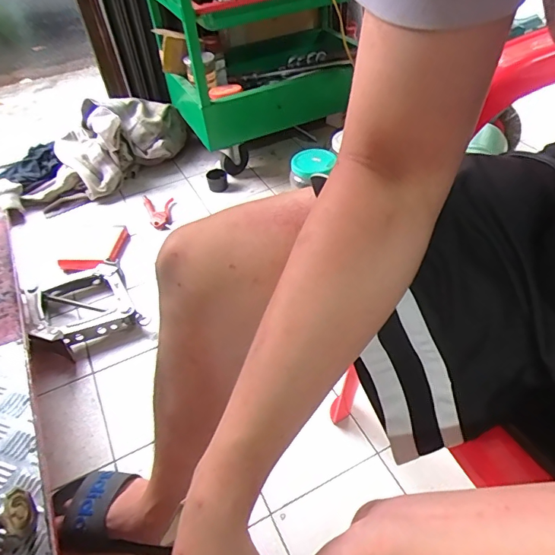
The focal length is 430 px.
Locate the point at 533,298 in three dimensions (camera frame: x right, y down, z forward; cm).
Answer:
(18.7, 1.5, 31.6)

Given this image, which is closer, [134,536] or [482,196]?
[482,196]

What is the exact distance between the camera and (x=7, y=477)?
53.7cm

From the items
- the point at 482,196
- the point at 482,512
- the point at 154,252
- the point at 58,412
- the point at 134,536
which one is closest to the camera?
the point at 482,512

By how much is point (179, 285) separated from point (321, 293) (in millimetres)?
130

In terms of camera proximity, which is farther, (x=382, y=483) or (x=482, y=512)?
(x=382, y=483)

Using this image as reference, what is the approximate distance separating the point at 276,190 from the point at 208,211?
0.21 m

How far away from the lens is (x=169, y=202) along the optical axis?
121.3 centimetres

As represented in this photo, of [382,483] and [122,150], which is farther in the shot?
[122,150]

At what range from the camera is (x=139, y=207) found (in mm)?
1174

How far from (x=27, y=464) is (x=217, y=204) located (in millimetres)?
837

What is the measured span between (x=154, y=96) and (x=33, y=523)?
1.28 metres

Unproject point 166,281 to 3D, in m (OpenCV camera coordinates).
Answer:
(-0.091, 0.003, 0.355)

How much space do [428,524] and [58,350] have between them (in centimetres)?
79.7

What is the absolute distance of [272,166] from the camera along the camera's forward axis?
1.36 m

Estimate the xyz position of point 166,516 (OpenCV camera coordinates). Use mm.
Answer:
(-142, 306, 554)

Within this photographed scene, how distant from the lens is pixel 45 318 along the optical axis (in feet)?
2.88

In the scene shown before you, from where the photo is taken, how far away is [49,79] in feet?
6.04

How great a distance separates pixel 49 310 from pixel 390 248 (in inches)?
33.98

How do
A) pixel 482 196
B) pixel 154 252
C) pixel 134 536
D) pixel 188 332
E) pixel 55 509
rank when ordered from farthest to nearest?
pixel 154 252, pixel 55 509, pixel 134 536, pixel 188 332, pixel 482 196

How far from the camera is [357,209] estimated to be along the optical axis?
270mm

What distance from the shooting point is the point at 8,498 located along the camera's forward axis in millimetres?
473

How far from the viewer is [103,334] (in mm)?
873
